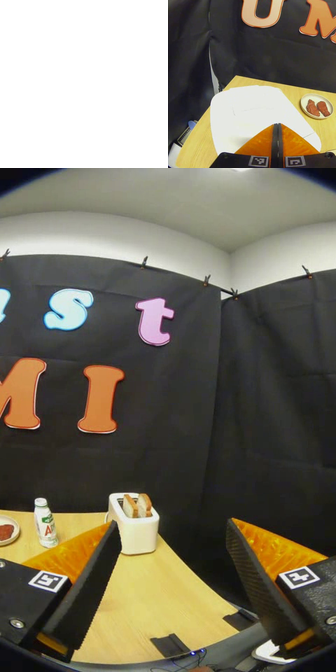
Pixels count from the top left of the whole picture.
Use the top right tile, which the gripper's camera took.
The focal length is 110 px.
Between point (298, 35) and the wooden tabletop at (331, 130), what's closest to the camera? Answer: The wooden tabletop at (331, 130), it seems.
I'd like to know the distance between point (328, 30) and the wooden tabletop at (331, 130). (in metres) Answer: It comes to 0.635 m.
camera to the small plate at (317, 106) distance pls
(in metres) Answer: Maybe 0.486 m.
What distance separates point (202, 46) from the camera, in metres? Answer: 0.774 m, roughly.
